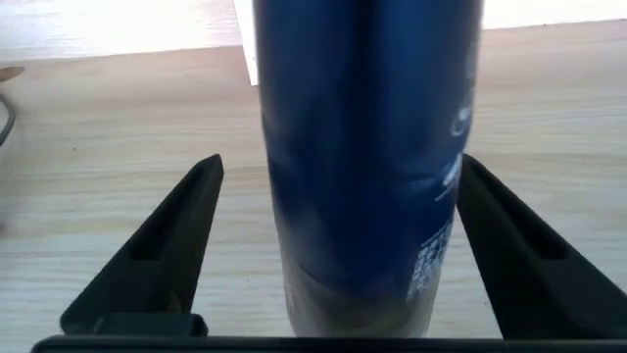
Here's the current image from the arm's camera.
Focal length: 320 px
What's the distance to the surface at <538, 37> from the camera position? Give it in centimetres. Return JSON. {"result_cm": 35.4}
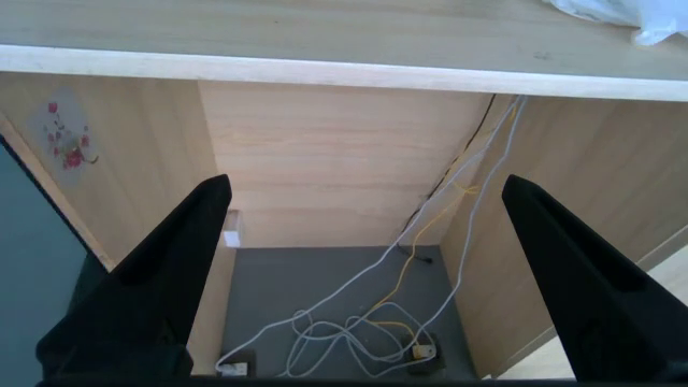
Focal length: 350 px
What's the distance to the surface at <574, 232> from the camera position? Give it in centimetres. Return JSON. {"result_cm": 10.1}
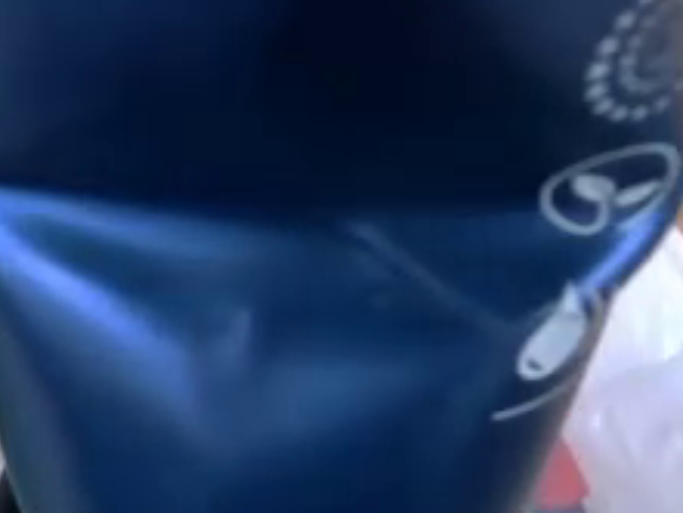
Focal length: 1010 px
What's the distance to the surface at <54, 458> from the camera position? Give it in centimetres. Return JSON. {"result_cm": 5.4}
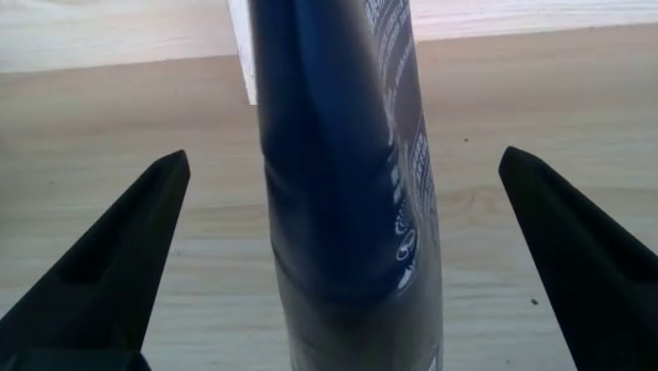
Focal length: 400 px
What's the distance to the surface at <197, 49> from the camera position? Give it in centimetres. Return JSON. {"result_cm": 44.9}
